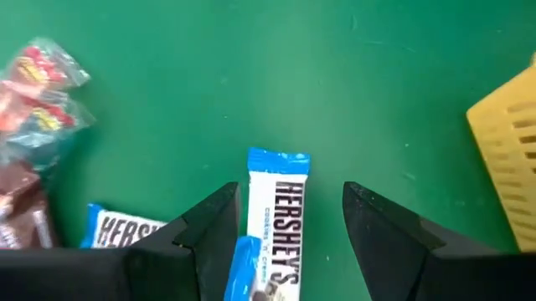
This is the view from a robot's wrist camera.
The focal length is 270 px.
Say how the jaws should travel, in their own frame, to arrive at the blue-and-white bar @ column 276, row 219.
0.6 centimeters to the left / 2.6 centimeters down / 2.2 centimeters forward
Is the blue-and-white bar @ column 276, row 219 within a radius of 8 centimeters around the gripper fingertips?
yes
